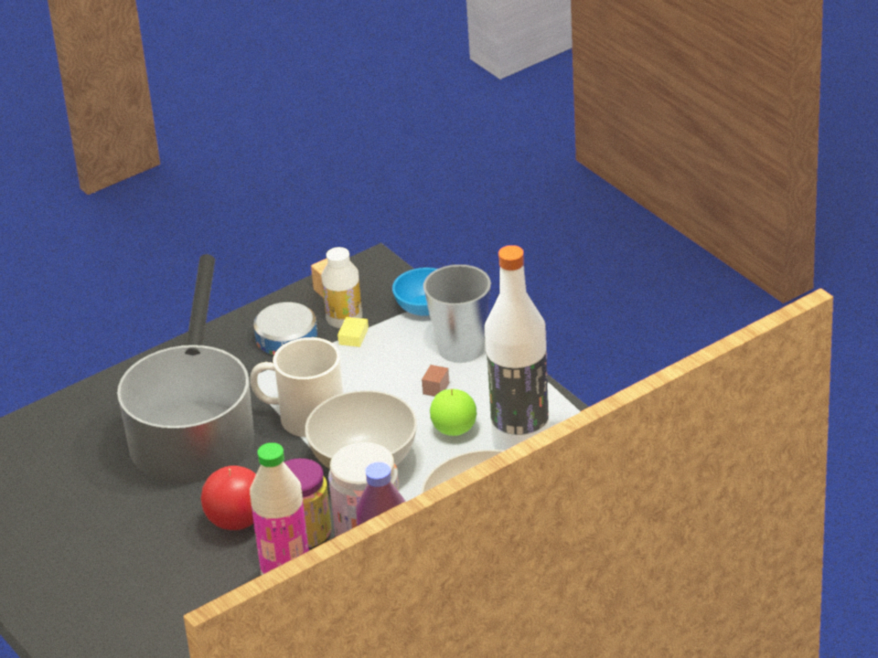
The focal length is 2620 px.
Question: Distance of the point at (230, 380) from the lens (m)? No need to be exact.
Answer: 3.5 m

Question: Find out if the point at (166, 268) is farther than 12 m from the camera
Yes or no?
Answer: no

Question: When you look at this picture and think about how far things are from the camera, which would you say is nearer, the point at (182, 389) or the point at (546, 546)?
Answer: the point at (546, 546)

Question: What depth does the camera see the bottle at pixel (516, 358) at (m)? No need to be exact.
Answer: 3.3 m

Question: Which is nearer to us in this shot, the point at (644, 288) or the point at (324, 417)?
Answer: the point at (324, 417)

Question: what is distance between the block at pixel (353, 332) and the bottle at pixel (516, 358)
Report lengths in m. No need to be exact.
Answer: 0.4 m

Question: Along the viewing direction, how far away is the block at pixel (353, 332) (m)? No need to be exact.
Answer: 3.6 m

